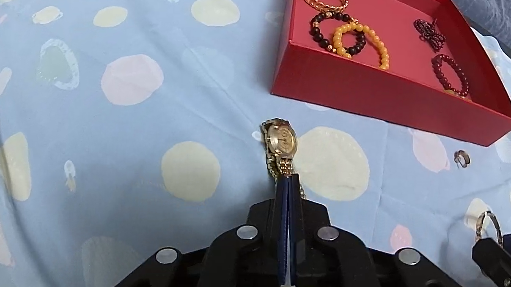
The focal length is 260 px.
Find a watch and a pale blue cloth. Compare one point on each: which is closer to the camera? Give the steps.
Watch: pixel (279, 135), depth ≈ 15.8 cm
Pale blue cloth: pixel (112, 177), depth ≈ 11.8 cm
Depths: 11.8 < 15.8
Closer: pale blue cloth
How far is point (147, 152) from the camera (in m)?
0.133
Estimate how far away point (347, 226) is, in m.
0.142
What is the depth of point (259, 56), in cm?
19.9
